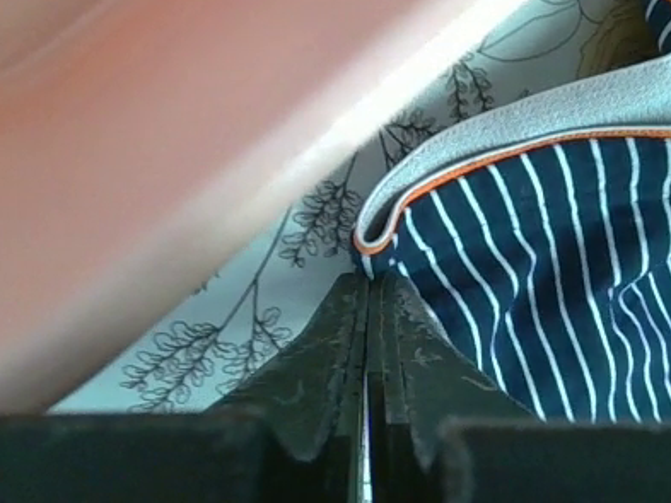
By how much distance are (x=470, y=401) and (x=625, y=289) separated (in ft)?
0.327

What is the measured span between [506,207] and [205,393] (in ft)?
0.229

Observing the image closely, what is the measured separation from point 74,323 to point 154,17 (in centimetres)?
5.0

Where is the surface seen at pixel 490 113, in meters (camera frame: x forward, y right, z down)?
(0.138, 0.030, -0.026)

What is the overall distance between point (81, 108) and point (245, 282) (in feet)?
0.147

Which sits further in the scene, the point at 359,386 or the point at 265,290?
the point at 265,290

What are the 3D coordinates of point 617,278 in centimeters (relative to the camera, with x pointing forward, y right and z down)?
(16.1, 6.3, 0.6)

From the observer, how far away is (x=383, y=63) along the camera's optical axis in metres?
0.108

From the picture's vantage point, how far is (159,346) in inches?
5.63

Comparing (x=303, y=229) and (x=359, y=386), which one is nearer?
(x=359, y=386)

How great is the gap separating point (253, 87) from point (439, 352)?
4.8 centimetres

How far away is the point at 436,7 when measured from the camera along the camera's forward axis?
0.354ft

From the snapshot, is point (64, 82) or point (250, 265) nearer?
point (64, 82)

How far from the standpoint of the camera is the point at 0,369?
0.367ft

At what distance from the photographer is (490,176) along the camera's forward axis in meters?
0.138

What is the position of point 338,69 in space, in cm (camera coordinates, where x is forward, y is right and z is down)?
(10.8, 0.1, -2.7)

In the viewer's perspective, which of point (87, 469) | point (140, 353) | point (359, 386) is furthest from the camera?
point (140, 353)

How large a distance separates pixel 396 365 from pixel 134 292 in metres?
0.042

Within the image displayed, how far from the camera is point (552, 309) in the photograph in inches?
6.33

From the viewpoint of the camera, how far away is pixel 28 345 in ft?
0.366

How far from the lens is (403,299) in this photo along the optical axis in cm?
12.1

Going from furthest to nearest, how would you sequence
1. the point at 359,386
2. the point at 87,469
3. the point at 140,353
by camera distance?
the point at 140,353, the point at 359,386, the point at 87,469

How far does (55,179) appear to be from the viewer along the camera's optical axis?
11.7 centimetres
